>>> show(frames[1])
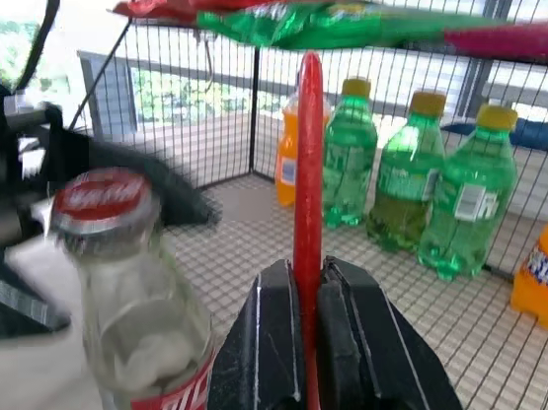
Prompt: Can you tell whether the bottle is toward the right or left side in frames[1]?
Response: right

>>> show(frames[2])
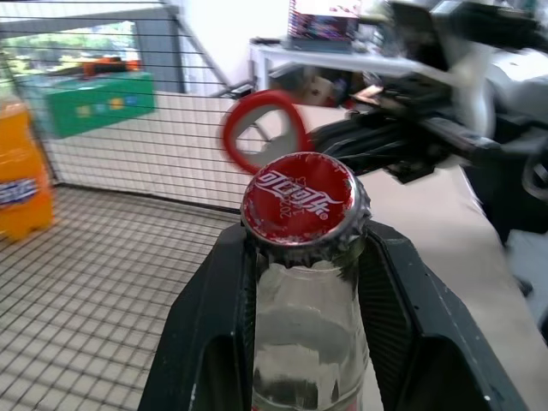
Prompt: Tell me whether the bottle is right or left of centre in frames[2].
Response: left

